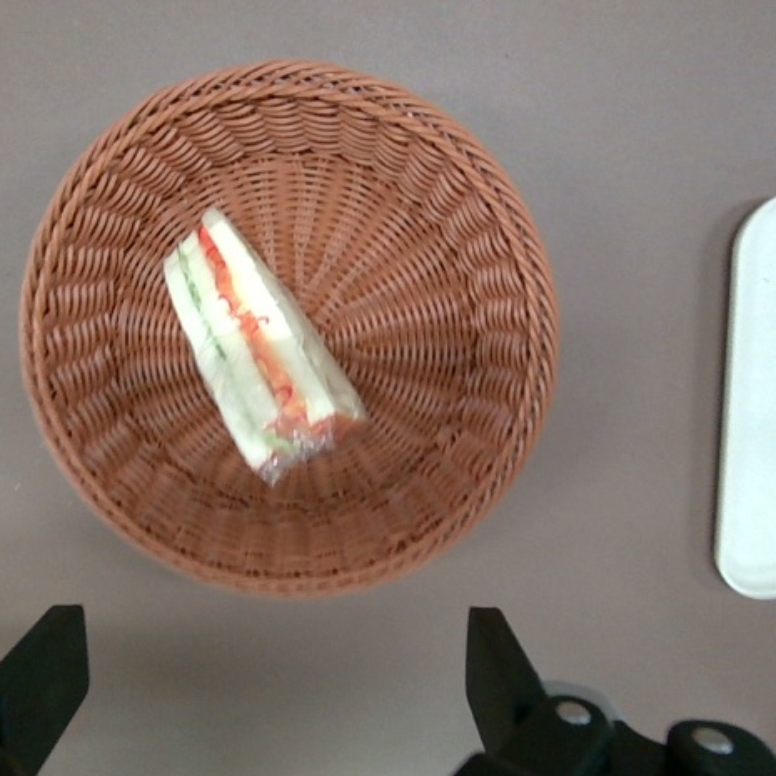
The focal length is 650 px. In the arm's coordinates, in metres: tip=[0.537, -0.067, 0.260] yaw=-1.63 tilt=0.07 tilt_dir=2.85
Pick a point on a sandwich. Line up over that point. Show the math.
Sandwich: pixel (261, 357)
Going straight down, the gripper lands at: (305, 459)
Offset right in the picture ≈ -0.021 m
Offset up in the picture ≈ 0.043 m
Picture right, in the arm's axes = (cos(yaw), sin(yaw)) = (cos(-1.63), sin(-1.63)) = (-0.059, -0.998)
Picture up, in the arm's axes = (-sin(yaw), cos(yaw)) = (0.998, -0.059)
Move = offset right * picture right + offset up * picture up = -0.021 * (-0.059, -0.998) + 0.043 * (0.998, -0.059) = (0.044, 0.018) m
Goal = tip + move = (0.537, -0.067) + (0.044, 0.018) = (0.581, -0.049) m
Length of the move = sqrt(0.044^2 + 0.018^2) = 0.048 m
Already lined up (within 0.02 m)? 0.048 >= 0.02, so no
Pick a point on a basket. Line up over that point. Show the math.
Basket: pixel (459, 334)
Going straight down, the gripper lands at: (305, 459)
Offset right in the picture ≈ 0.089 m
Offset up in the picture ≈ 0.041 m
Picture right, in the arm's axes = (cos(yaw), sin(yaw)) = (cos(-1.63), sin(-1.63)) = (-0.059, -0.998)
Picture up, in the arm's axes = (-sin(yaw), cos(yaw)) = (0.998, -0.059)
Move = offset right * picture right + offset up * picture up = 0.089 * (-0.059, -0.998) + 0.041 * (0.998, -0.059) = (0.036, -0.091) m
Goal = tip + move = (0.537, -0.067) + (0.036, -0.091) = (0.573, -0.158) m
Length of the move = sqrt(0.036^2 + (-0.091)^2) = 0.098 m
Already lined up (within 0.02 m)? 0.098 >= 0.02, so no
